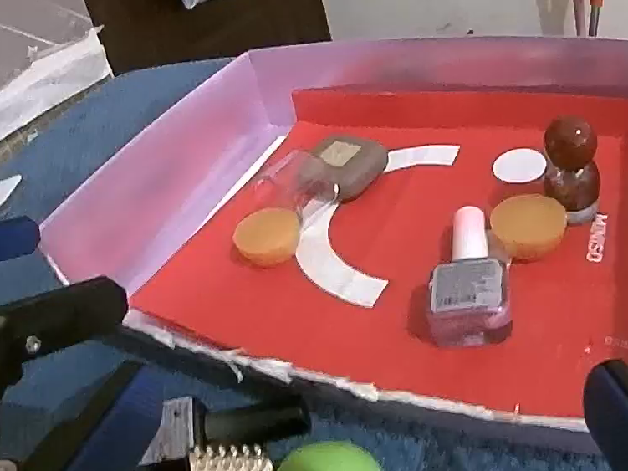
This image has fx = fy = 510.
1. I'm about to grab the pink nail polish bottle at column 468, row 290. How wide is it, in millimetres? Just the number.
33
2. How far away does the brown round-capped bottle at column 571, row 173 sit from the point where this was shot, in millimetres? Just the number.
238
3. What is the direct line distance between the red liner at column 538, row 332 and the brown round-capped bottle at column 571, row 173, in millimetres? Just the number.
82
